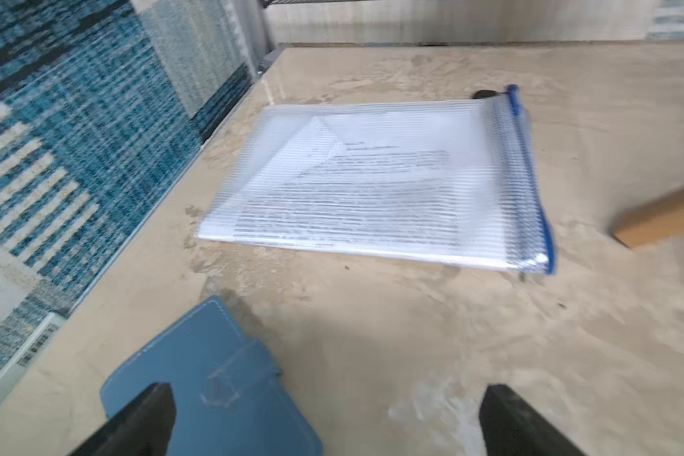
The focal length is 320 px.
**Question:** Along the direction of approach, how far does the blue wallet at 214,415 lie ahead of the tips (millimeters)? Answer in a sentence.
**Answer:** The fingertips would draw level with the blue wallet at 214,415 after a forward move of 32 mm.

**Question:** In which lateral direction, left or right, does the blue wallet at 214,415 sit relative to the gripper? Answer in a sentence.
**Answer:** The blue wallet at 214,415 is positioned to the gripper's left.

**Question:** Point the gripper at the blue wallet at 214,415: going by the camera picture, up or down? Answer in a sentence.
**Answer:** In the wrist camera frame, the gripper points at the blue wallet at 214,415 by going down.

